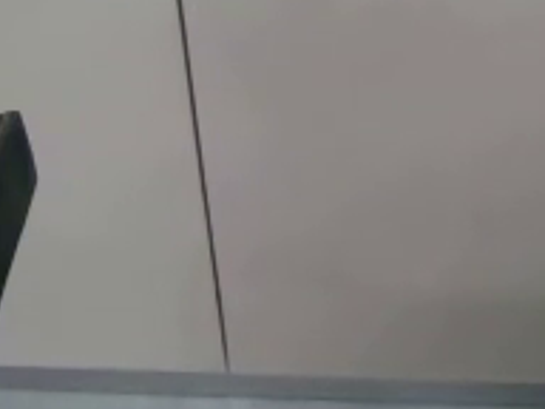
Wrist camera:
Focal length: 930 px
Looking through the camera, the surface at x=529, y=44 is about four hundred forty millimetres away.
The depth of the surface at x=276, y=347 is six hundred fourteen millimetres.
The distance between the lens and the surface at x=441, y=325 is five hundred ninety millimetres.
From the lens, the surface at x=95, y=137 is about five hundred three millimetres away.
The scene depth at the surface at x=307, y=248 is five hundred forty-nine millimetres.
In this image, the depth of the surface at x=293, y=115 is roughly four hundred eighty millimetres.
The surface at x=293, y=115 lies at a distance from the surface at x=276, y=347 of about one hundred ninety-five millimetres.
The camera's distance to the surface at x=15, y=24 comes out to four hundred fifty-six millimetres.
